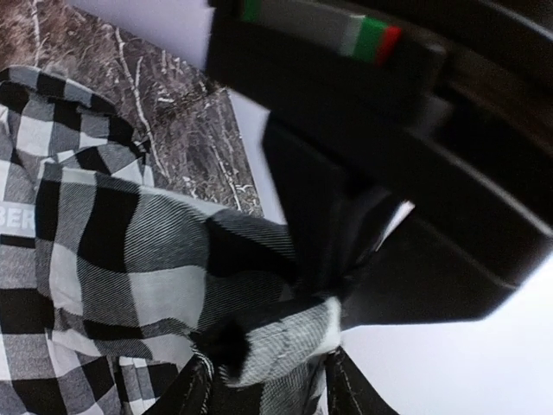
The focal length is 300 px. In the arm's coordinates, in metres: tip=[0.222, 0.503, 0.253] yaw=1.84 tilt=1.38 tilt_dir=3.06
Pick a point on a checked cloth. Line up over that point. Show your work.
Checked cloth: pixel (285, 341)
Where the gripper would land: (52, 358)
Offset right in the picture ~ -0.035 m (measured in the arm's xy plane; from this camera angle, the point appears right of the landing spot)
Offset up in the picture ~ -0.006 m (measured in the arm's xy plane; from this camera angle, the point appears above the landing spot)
Picture right, in the arm's axes = (cos(yaw), sin(yaw)) = (cos(1.84), sin(1.84)) = (-0.266, 0.964)
Picture up, in the arm's axes = (-sin(yaw), cos(yaw)) = (-0.964, -0.266)
Move = offset right * picture right + offset up * picture up = -0.035 * (-0.266, 0.964) + (-0.006) * (-0.964, -0.266) = (0.015, -0.032) m
Target = tip + move = (0.222, 0.503) + (0.015, -0.032) = (0.237, 0.471) m
Distance to move = sqrt(0.015**2 + (-0.032)**2) = 0.035 m
Lined up before the move (within 0.02 m)? 0.035 >= 0.02, so no
